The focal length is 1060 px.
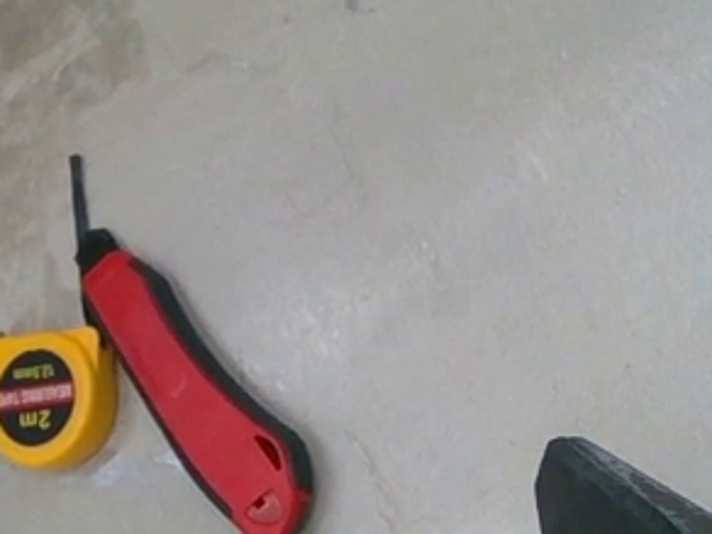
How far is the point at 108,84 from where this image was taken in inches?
18.53

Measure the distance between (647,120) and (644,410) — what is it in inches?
4.10

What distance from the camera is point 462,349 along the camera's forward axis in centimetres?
39.3

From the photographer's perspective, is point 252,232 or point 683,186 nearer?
point 683,186

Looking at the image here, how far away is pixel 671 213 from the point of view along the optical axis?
0.379 m

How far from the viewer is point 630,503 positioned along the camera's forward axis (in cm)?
11.4

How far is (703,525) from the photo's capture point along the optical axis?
0.109 m

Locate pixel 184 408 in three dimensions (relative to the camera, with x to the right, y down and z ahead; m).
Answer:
(-0.067, 0.055, 0.403)

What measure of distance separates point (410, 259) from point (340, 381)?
0.054 m

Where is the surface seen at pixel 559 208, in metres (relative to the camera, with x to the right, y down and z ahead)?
(0.074, -0.021, 0.392)

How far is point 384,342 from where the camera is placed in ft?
1.323

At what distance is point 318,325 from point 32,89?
0.187 meters

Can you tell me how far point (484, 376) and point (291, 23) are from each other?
0.171 meters

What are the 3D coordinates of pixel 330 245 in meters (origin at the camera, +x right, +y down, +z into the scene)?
(-0.011, -0.009, 0.419)

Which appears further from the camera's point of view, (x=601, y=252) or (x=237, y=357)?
(x=237, y=357)

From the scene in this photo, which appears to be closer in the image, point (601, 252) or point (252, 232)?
point (601, 252)

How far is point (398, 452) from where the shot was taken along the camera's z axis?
393 mm

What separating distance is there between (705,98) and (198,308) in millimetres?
210

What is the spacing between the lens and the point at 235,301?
428 millimetres

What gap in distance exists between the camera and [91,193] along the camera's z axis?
46.2 cm

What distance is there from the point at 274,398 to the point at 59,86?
183mm
